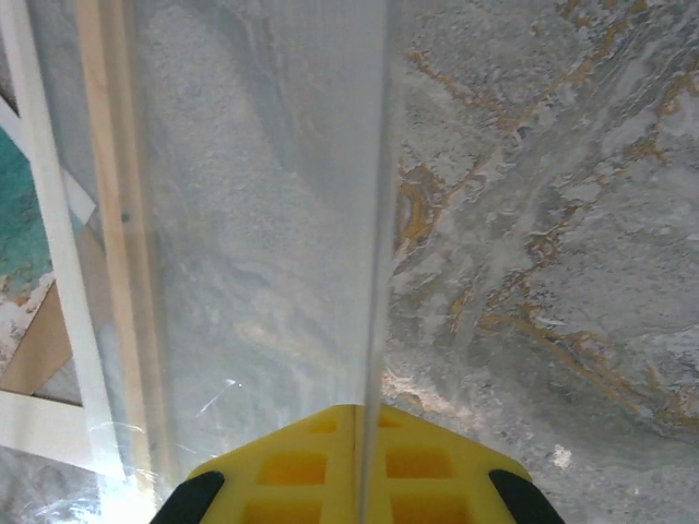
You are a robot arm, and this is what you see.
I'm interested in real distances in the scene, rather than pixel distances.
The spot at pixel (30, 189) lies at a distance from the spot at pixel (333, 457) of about 28.0 centimeters.
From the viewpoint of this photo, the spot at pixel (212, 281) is 22.1 centimeters away.
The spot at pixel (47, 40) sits 23.0 centimeters from the camera.
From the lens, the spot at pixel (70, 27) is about 22.2 centimeters away.
